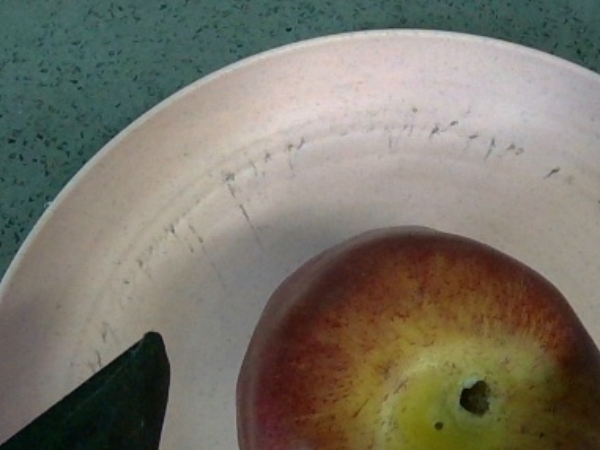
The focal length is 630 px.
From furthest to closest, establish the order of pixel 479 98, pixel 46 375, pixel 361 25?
1. pixel 361 25
2. pixel 479 98
3. pixel 46 375

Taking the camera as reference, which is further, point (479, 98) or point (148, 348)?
point (479, 98)

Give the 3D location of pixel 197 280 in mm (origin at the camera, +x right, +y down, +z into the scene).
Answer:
(-30, 17, 191)

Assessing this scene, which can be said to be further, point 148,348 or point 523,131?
point 523,131

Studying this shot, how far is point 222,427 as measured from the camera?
0.17 metres

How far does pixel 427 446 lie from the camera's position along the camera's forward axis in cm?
10.2

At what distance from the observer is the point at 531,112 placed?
0.625 ft

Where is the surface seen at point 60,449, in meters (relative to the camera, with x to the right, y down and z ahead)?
(-0.028, 0.026, 0.076)

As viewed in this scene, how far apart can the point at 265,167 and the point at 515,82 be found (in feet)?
0.27

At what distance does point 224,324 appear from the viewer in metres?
0.19

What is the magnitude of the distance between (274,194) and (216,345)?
0.05m

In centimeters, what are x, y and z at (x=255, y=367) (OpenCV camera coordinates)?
(-0.8, 2.7, 12.1)

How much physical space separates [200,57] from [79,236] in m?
0.09

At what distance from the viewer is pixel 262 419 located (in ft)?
0.37

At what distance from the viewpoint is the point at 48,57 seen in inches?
9.29

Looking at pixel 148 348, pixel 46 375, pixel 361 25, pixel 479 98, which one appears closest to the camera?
pixel 148 348

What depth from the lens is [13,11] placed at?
247 millimetres

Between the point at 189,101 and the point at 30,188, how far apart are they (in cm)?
6.4

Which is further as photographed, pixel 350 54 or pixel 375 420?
pixel 350 54

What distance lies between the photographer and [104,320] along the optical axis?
18.5cm

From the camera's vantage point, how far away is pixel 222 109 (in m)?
0.20

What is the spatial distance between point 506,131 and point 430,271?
9.9cm
